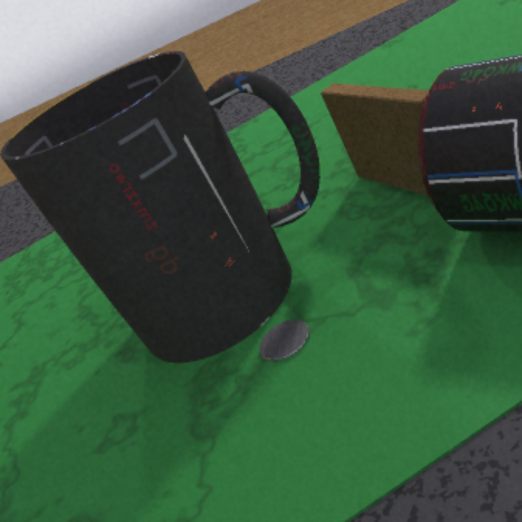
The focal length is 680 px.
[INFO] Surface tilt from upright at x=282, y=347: 89°
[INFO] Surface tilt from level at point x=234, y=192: 88°
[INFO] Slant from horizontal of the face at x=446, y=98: 23°
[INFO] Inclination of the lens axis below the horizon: 29°
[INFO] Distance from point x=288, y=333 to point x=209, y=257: 2 in
